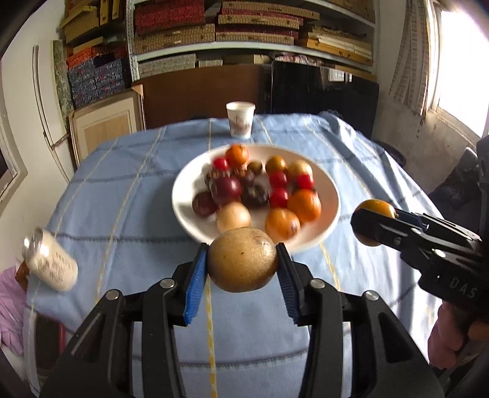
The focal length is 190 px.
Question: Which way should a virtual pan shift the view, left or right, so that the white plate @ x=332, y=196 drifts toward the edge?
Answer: Left.

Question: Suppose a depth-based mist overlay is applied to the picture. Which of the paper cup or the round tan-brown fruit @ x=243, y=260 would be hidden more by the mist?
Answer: The paper cup.

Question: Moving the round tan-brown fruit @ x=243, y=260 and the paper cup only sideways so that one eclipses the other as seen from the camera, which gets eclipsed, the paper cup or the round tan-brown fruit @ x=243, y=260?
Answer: The paper cup.

